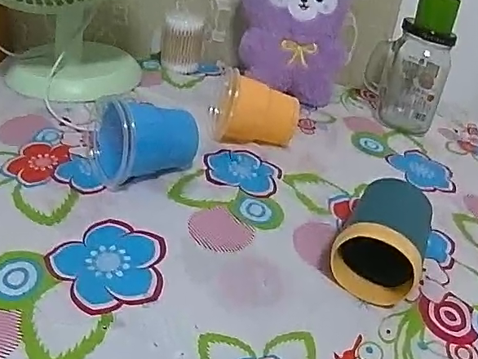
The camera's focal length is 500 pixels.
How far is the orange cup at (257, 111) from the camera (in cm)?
51.6
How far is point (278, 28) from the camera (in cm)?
58.4
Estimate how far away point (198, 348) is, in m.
0.305
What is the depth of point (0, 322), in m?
0.298
